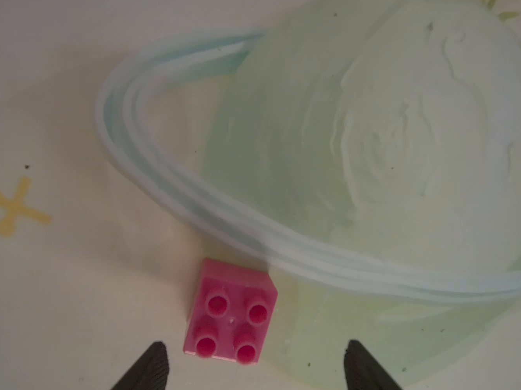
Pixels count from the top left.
Relative move from jaws to the pink brick at <230, 312>? In centimeters, please. Positive means right and down and forward.
[-1.1, -0.6, +1.4]
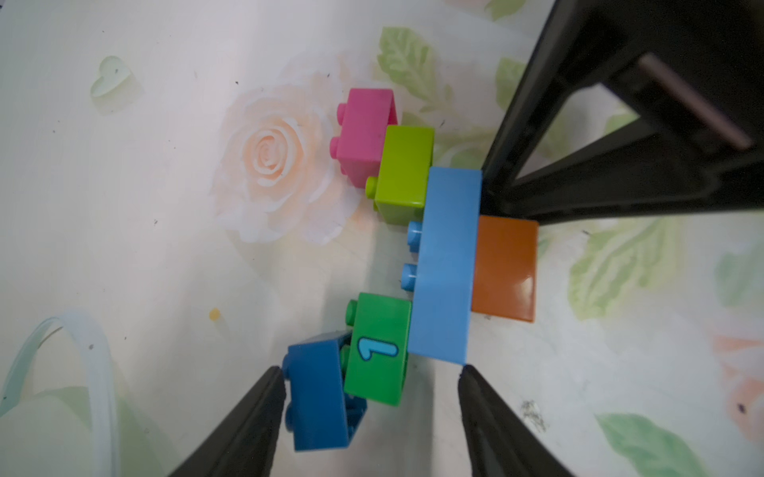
Relative move from jaws to the dark blue brick at <318, 400>? In centimeters, please. Positive means right and down and forward.
[-2.0, +0.5, -0.3]
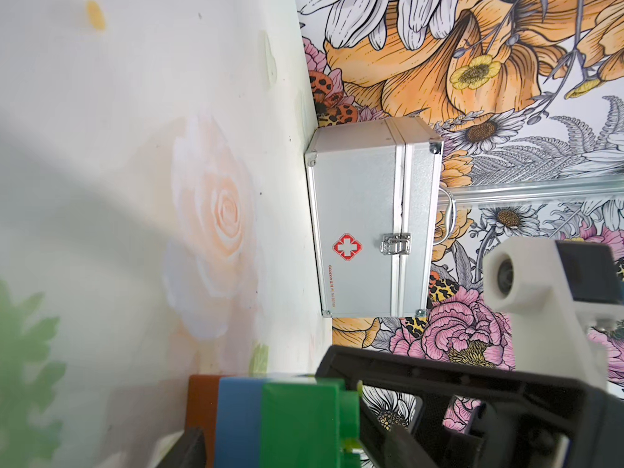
Relative move from jaws to the light blue bar at <238, 440>? In centimeters, please. Positive means right and down and forward.
[-1.6, -1.2, -0.7]
